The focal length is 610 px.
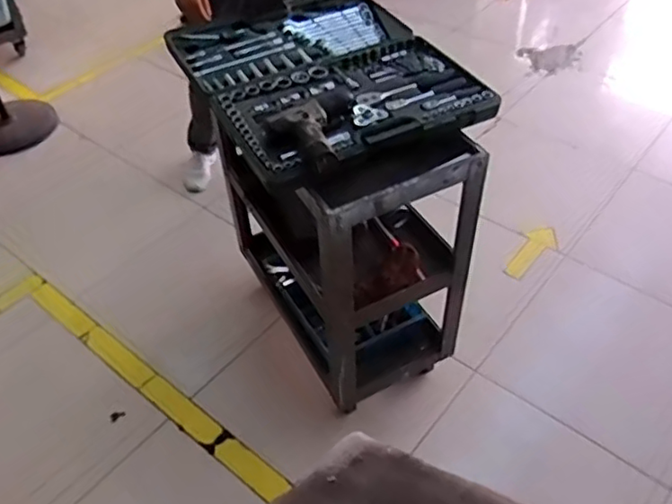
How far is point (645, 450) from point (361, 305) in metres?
0.944

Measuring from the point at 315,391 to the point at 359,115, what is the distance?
844mm

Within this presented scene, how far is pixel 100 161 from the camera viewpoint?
2770 millimetres

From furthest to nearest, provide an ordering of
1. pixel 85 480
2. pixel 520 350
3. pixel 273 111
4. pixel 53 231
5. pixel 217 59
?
pixel 53 231
pixel 520 350
pixel 85 480
pixel 217 59
pixel 273 111

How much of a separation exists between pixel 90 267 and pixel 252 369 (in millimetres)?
827

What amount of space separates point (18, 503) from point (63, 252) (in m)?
0.988

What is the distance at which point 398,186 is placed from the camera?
1199 millimetres

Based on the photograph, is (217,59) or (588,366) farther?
(588,366)

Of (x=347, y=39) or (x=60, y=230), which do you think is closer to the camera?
(x=347, y=39)

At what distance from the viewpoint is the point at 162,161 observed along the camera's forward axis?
2695 millimetres

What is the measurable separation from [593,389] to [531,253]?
602 mm

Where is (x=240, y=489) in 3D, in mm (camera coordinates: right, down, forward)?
(-264, 656, 1668)

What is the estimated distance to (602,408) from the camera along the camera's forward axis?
1753mm

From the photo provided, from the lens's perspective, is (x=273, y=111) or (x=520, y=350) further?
(x=520, y=350)

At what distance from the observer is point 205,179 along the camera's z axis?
253.6 centimetres

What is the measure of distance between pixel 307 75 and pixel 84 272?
1.284 metres

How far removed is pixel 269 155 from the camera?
118.4 cm

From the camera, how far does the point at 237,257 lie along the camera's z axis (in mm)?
2099

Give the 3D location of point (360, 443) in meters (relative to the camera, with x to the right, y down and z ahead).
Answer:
(0.029, 0.220, 0.697)

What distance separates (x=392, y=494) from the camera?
0.622m

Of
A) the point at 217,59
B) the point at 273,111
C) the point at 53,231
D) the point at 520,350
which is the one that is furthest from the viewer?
the point at 53,231

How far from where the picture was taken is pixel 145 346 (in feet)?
6.472

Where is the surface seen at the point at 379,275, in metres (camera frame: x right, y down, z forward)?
(0.106, 0.058, 1.476)
